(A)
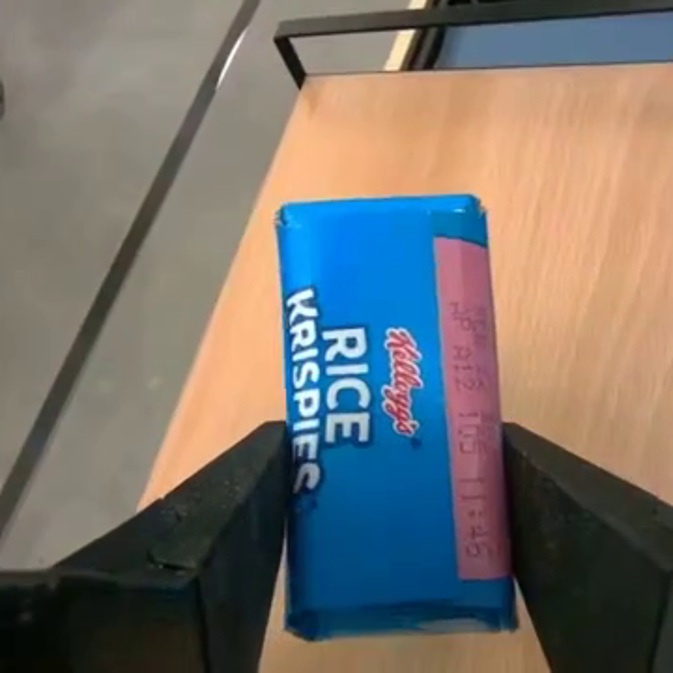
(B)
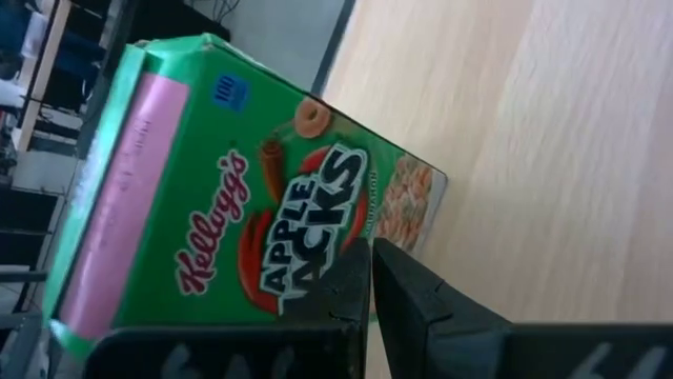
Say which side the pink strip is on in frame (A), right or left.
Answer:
right
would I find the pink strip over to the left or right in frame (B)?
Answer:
left
